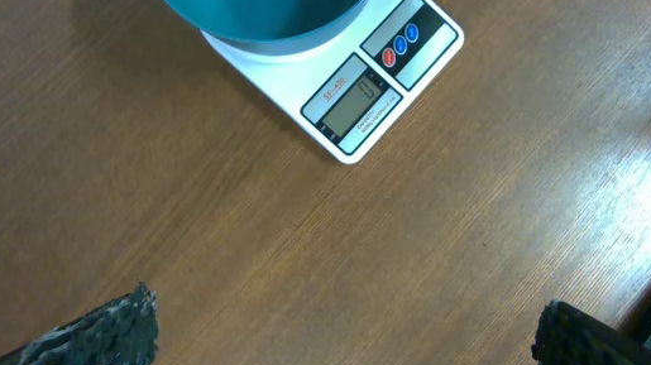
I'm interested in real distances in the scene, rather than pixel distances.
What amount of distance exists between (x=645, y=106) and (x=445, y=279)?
233 mm

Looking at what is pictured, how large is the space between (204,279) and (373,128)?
0.18m

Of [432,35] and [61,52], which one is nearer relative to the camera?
[432,35]

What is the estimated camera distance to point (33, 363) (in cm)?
6.6

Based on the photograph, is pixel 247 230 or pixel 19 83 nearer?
pixel 247 230

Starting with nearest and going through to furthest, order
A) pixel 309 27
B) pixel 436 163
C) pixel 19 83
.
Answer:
1. pixel 309 27
2. pixel 436 163
3. pixel 19 83

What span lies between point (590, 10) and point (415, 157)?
0.21 metres

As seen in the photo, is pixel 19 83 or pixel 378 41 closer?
pixel 378 41

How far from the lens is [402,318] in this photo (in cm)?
32.9

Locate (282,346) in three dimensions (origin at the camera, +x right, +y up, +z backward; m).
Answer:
(-0.034, -0.131, -0.333)

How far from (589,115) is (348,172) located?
8.48 inches

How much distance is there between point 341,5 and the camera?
31.6cm

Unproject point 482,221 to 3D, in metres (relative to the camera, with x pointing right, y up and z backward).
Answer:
(0.131, -0.032, -0.334)

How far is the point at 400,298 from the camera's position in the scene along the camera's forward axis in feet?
1.09

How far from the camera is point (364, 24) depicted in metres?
0.34

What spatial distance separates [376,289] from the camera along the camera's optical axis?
33.3 centimetres

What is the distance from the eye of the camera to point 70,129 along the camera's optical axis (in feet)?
1.20

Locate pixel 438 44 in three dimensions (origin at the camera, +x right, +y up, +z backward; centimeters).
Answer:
(9.5, 11.6, -33.6)

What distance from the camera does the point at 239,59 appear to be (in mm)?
337

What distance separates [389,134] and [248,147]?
0.12m

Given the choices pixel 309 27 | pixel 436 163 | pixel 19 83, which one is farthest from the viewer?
pixel 19 83

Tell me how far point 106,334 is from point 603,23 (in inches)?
16.92

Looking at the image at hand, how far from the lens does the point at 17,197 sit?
1.182ft
